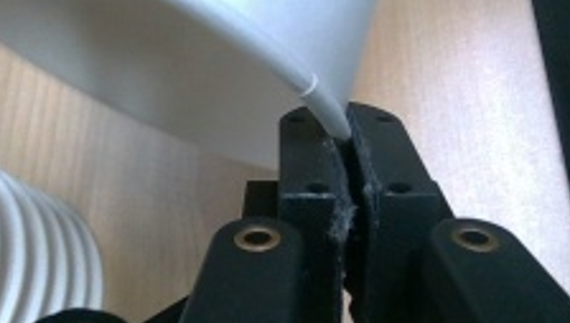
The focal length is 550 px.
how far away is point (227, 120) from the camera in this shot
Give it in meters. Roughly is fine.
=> 0.17 meters
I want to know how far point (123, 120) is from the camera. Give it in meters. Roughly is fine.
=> 0.23 meters
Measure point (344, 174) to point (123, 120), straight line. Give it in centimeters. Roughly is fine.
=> 17 centimeters
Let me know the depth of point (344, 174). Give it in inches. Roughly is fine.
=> 4 inches
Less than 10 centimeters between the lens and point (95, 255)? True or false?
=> False
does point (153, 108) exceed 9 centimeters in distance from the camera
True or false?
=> True
